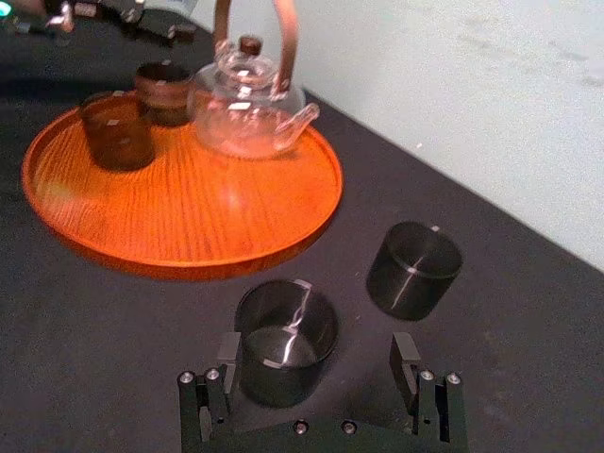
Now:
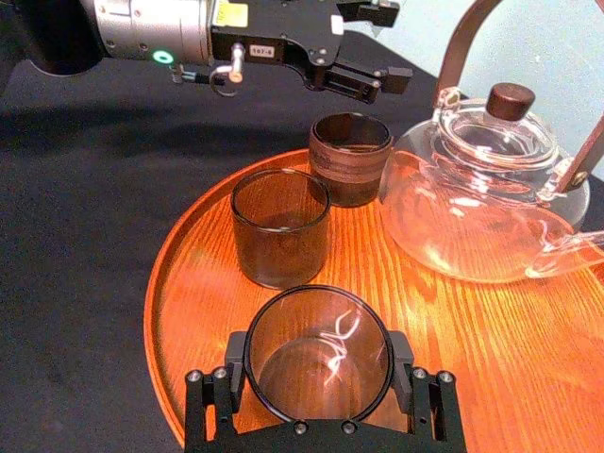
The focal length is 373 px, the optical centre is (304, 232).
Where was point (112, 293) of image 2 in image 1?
out of view
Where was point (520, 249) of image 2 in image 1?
[268, 131]
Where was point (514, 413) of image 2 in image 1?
[269, 212]
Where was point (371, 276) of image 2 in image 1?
[187, 162]
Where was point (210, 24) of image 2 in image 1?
out of view
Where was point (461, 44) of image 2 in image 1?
[223, 10]
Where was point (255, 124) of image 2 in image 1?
[87, 77]
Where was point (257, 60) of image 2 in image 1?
[82, 17]
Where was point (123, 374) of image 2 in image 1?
[14, 225]
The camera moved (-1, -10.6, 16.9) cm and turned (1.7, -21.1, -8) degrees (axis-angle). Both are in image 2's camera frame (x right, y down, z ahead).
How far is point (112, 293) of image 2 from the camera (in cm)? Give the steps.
Match in image 1: out of view, so can't triangulate
Estimated depth ≈ 26.1 cm
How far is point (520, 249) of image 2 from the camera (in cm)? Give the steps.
Match in image 1: (268, 131)
Lens distortion: small
With the camera's turn undone = (268, 131) rotated by (-1.7, 21.1, 8) degrees = (422, 145)
Parallax in y = 145 - 249 = -104 px
Pixels from centre = 145 - 232 = -87 px
Depth = (focal length × move down - pixels from centre × move ahead) / parallax = (373 × (-10.6) - (-87) × 16.9) / (-104) = (-3953.8 - (-1470.3)) / (-104) = -2483.5 / (-104) = 23.9 cm
